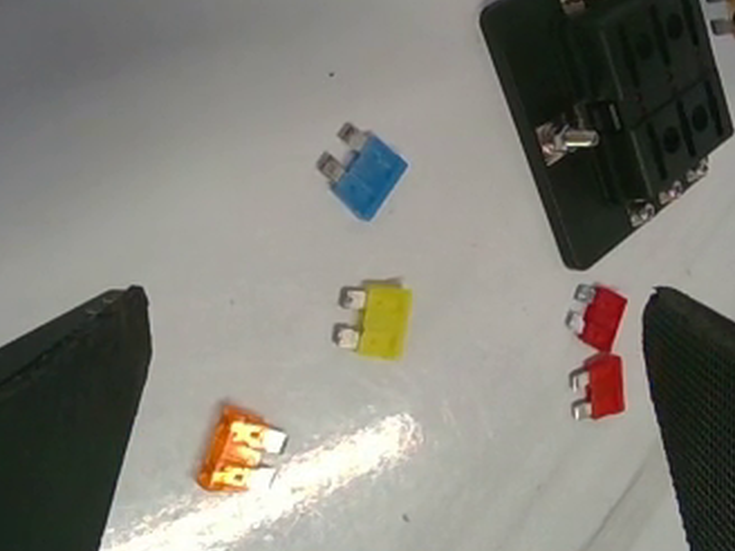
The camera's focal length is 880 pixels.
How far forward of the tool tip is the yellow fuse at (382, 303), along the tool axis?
Roughly 0.043 metres.
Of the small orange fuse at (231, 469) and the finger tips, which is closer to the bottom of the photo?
The small orange fuse at (231, 469).
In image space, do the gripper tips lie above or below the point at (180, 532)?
Above.
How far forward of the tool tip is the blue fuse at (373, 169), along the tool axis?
Roughly 0.067 metres.
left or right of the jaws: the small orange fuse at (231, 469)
Left.
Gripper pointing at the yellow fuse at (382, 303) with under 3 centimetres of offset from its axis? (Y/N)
N.
